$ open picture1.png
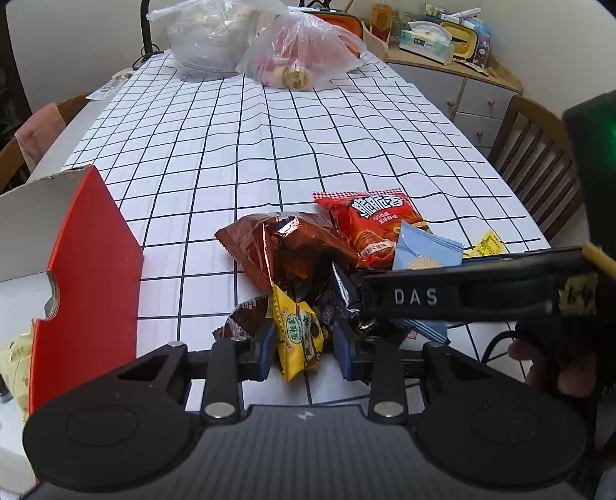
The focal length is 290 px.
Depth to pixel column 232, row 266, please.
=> 24.3 centimetres
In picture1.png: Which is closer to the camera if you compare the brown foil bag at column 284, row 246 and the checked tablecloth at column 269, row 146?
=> the brown foil bag
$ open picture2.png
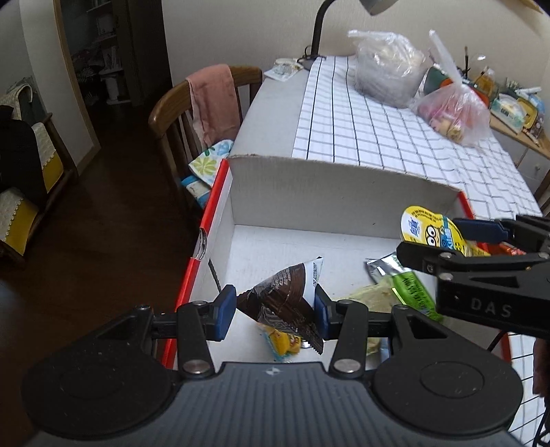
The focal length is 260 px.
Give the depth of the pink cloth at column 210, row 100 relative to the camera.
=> 67.0 centimetres
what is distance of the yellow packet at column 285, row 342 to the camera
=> 20.1 centimetres
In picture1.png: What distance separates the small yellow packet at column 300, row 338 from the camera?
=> 16.1 centimetres
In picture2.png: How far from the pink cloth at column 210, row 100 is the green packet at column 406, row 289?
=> 69.1 centimetres
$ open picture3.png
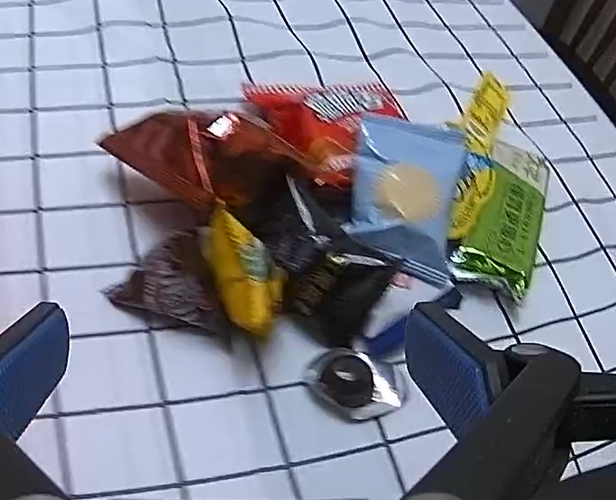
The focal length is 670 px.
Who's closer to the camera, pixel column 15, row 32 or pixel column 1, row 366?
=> pixel column 1, row 366
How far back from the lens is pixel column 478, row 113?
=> 39.3 centimetres
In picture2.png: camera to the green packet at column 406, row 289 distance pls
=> 25.7 centimetres
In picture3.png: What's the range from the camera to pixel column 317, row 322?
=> 31.6 centimetres
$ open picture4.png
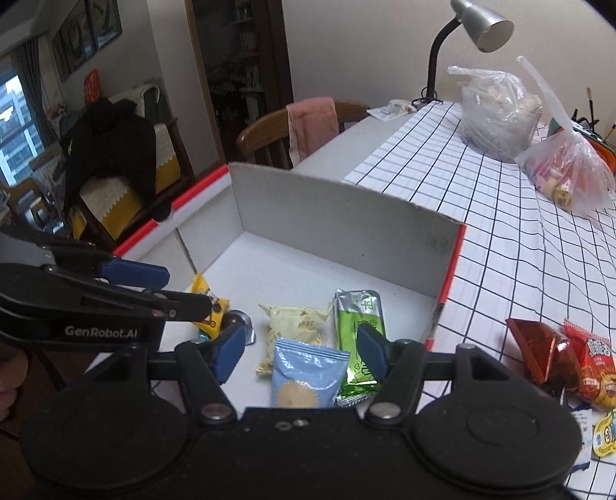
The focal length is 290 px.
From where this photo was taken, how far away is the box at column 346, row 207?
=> 28.5 centimetres
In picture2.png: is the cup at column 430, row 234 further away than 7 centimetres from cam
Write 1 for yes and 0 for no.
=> 1
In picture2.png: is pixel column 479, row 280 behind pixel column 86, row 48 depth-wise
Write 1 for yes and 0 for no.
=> 0
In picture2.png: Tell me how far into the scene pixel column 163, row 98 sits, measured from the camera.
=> 53.8 centimetres
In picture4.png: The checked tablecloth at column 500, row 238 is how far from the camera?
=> 34.8 centimetres
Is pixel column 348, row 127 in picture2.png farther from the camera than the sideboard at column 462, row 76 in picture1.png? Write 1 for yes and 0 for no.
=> 0
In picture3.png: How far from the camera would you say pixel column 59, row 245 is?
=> 32.3 centimetres
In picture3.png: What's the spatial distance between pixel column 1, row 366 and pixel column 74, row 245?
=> 23.4 centimetres
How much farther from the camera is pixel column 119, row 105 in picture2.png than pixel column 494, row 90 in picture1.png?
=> 151.7 centimetres
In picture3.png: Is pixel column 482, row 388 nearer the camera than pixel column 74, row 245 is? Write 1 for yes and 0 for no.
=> 1
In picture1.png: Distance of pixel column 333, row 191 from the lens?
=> 30.3 centimetres
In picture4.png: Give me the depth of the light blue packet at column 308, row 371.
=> 21.6 centimetres
